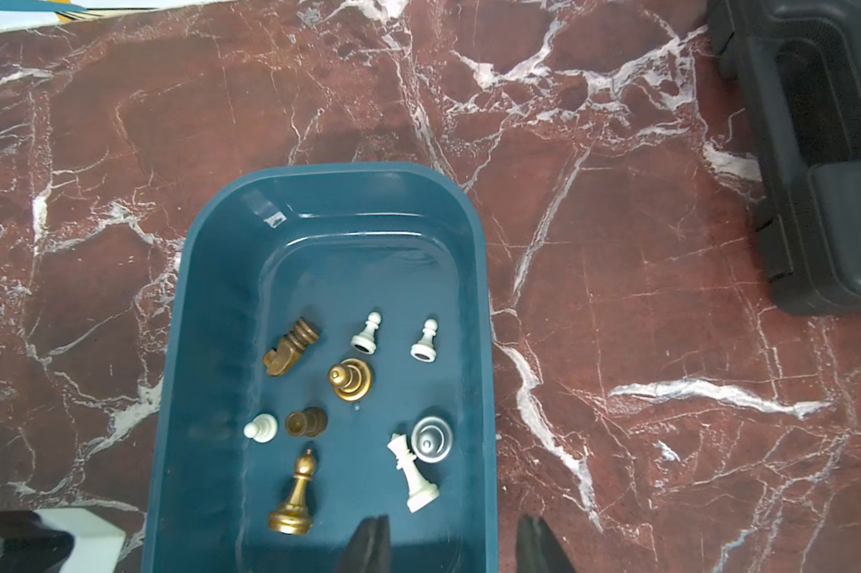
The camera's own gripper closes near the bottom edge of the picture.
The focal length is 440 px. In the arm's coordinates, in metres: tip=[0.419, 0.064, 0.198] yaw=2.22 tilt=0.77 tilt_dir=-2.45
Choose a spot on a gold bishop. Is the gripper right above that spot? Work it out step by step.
Gold bishop: pixel (294, 494)
Spot straight below the gripper: (462, 475)
Error right in the picture ≈ -0.098 m
Error up in the picture ≈ -0.011 m
Picture right, in the arm's axes = (cos(yaw), sin(yaw)) = (cos(2.22), sin(2.22)) = (-0.605, 0.797)
Picture up, in the arm's axes = (-sin(yaw), cos(yaw)) = (-0.797, -0.605)
Move = error right · picture right + error up · picture up = -0.098 · (-0.605, 0.797) + (-0.011) · (-0.797, -0.605) = (0.068, -0.071) m
New position = tip + move = (0.419, 0.064) + (0.068, -0.071) = (0.487, -0.007) m
Length of the move = √(0.068² + (-0.071)²) = 0.098 m
Lined up (within 0.02 m)? 0.098 ≥ 0.02, so no
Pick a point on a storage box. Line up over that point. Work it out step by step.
Storage box: pixel (202, 379)
Spot straight below the gripper: (462, 475)
Error right in the picture ≈ -0.145 m
Error up in the picture ≈ 0.047 m
Picture right, in the arm's axes = (cos(yaw), sin(yaw)) = (cos(2.22), sin(2.22)) = (-0.605, 0.797)
Picture up, in the arm's axes = (-sin(yaw), cos(yaw)) = (-0.797, -0.605)
Move = error right · picture right + error up · picture up = -0.145 · (-0.605, 0.797) + 0.047 · (-0.797, -0.605) = (0.050, -0.144) m
New position = tip + move = (0.419, 0.064) + (0.050, -0.144) = (0.469, -0.080) m
Length of the move = √(0.050² + (-0.144)²) = 0.152 m
Already lined up (within 0.02 m)? 0.152 ≥ 0.02, so no
